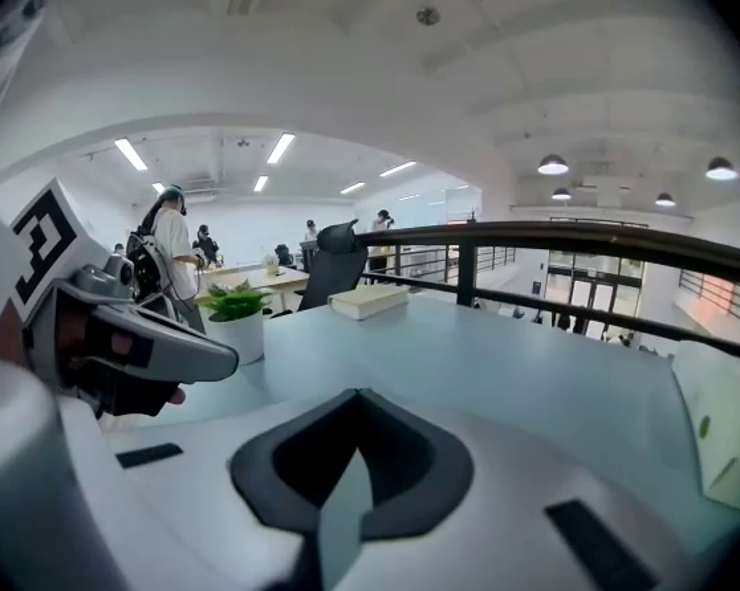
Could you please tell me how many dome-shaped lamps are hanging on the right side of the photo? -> Four lamps
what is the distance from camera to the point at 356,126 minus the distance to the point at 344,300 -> 1256 mm
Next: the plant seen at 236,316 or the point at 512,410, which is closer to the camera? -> The point at 512,410
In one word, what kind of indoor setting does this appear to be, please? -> Office
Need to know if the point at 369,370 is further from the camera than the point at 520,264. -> No
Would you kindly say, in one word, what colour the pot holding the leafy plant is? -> White
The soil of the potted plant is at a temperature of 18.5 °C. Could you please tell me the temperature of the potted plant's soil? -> 18.5 °C
